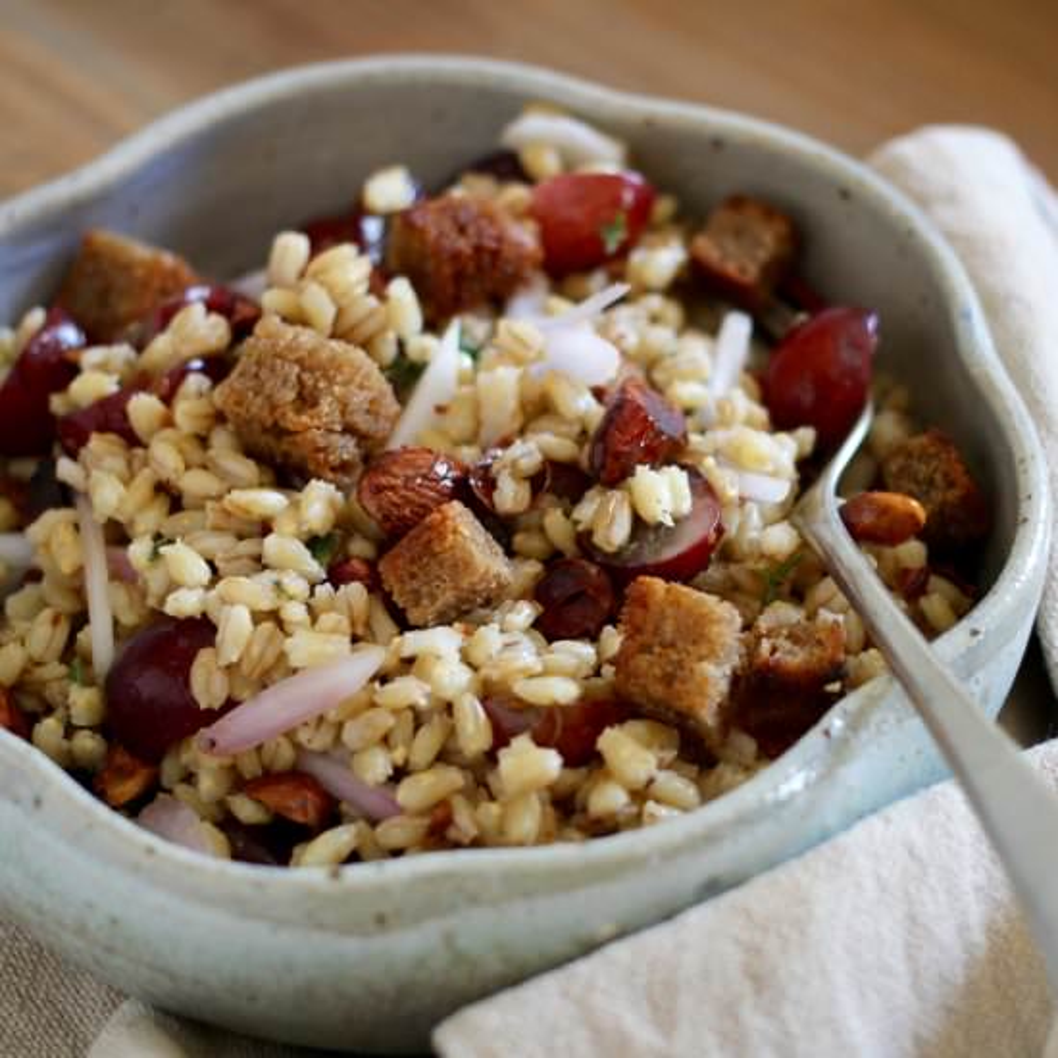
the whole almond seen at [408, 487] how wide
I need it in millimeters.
~11 mm
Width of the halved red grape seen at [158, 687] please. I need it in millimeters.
~16 mm
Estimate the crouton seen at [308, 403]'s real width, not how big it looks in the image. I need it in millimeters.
~20 mm
